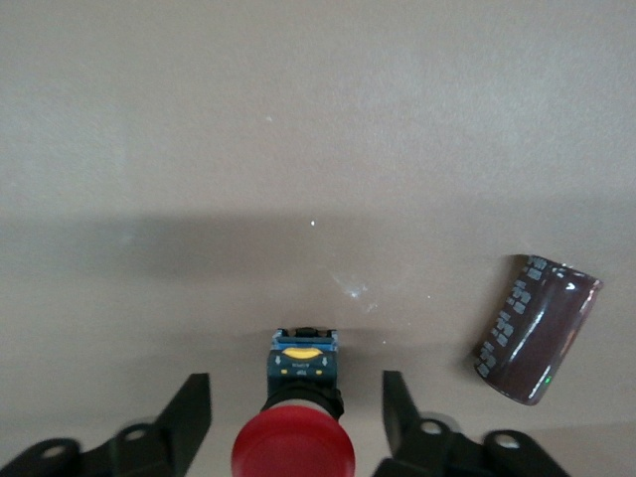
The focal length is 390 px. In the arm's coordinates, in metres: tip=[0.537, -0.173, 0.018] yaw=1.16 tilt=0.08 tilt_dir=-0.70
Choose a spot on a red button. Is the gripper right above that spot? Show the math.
Red button: pixel (292, 451)
Spot straight below the gripper: (301, 361)
Gap right in the image ≈ 0.003 m
Gap up in the image ≈ 0.011 m (measured in the arm's xy plane; from this camera angle, the point appears below the landing spot)
Image right, in the arm's axes = (cos(yaw), sin(yaw)) = (cos(1.16), sin(1.16)) = (0.399, 0.917)
Image up, in the arm's axes = (-sin(yaw), cos(yaw)) = (-0.917, 0.399)
Move = gap right × image right + gap up × image up = 0.003 × (0.399, 0.917) + 0.011 × (-0.917, 0.399) = (-0.009, 0.007) m
Target = tip + move = (0.537, -0.173) + (-0.009, 0.007) = (0.528, -0.166) m
Distance to move = √((-0.009)² + 0.007²) = 0.011 m
Lined up (within 0.02 m)? 0.011 < 0.02, so yes
